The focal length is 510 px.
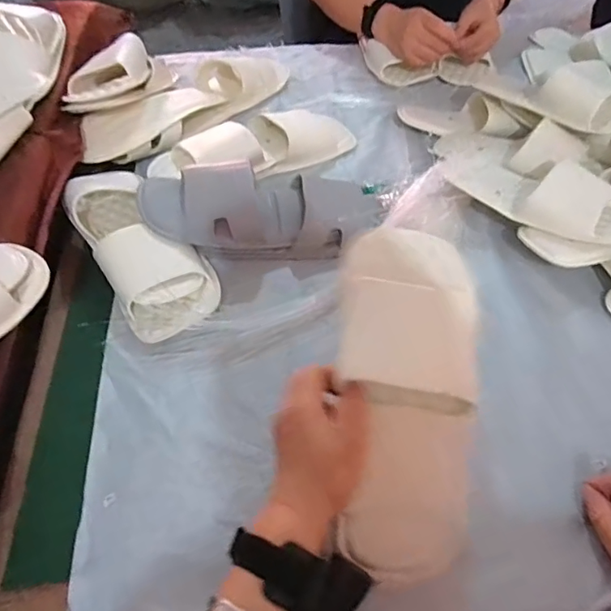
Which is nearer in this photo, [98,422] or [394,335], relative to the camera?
[394,335]

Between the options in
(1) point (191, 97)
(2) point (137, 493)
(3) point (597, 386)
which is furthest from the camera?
(1) point (191, 97)

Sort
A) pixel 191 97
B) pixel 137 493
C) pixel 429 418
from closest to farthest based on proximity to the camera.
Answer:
pixel 429 418 → pixel 137 493 → pixel 191 97

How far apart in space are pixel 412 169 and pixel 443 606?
543 mm

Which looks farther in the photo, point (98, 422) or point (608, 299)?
point (608, 299)

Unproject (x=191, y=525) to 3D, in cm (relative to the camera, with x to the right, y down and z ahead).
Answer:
(-9.6, 18.6, 43.4)

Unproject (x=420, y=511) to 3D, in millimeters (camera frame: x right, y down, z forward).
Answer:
(83, 149, 371)

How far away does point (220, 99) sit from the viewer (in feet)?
2.699

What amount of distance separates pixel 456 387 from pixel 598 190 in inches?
15.14

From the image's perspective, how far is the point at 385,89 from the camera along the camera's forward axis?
886 millimetres

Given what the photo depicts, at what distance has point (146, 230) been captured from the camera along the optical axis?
22.76 inches

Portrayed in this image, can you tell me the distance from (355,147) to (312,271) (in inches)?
11.22

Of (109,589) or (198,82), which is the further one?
(198,82)

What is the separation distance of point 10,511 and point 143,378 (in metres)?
0.158

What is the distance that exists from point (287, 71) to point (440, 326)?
0.668 meters

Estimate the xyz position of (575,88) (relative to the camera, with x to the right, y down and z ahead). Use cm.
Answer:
(34.7, -27.8, 65.7)

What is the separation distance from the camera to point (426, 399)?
0.380 metres

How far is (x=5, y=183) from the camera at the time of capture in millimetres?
572

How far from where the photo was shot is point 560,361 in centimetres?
53.9

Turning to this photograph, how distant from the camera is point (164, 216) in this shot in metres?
0.596

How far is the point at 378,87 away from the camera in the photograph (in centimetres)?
89.0

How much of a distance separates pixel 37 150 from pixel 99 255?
0.169 metres

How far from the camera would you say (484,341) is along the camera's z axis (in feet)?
1.829
